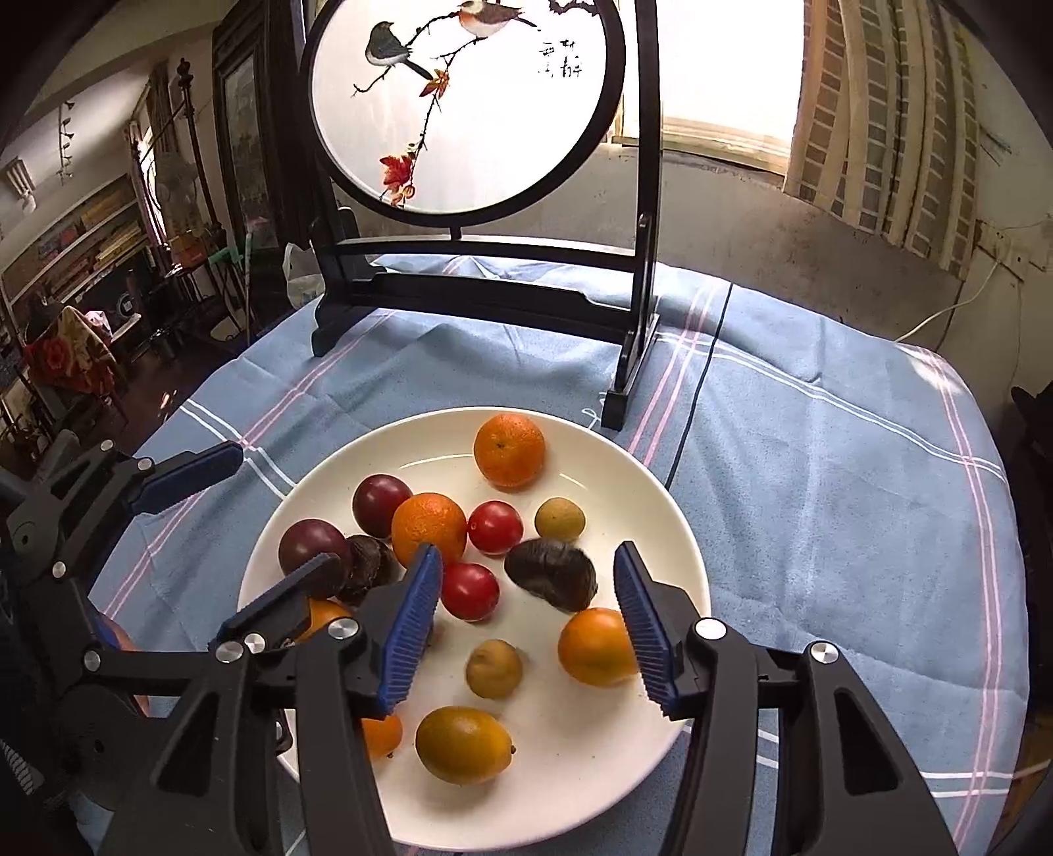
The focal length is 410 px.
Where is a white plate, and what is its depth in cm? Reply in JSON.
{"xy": [586, 744], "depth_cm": 14.9}
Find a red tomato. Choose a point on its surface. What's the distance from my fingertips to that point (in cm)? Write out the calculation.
Where the fingertips would meet: at (532, 560), depth ≈ 12.9 cm
Red tomato: at (495, 524), depth ≈ 21.2 cm
Forward = object depth − fingertip depth = 21.2 − 12.9 = 8.3 cm
Right of the fingertips ≈ -1.9 cm
Down from the fingertips ≈ 0.4 cm
Straight-line distance = √(forward² + right² + down²) = √(8.3² + (-1.9)² + 0.4²) = 8.5 cm
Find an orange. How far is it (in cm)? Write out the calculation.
Pixel: (510, 441)
Edges: (509, 413), (509, 488)
Size in the image = 488 − 413 = 75 px
Real size ≈ 4.5 cm
Distance = focal length × real size ÷ size in the image = 410 × 4.5 ÷ 75 = 24.6 cm
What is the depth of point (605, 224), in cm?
89.6
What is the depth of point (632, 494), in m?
0.225
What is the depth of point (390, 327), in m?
0.418
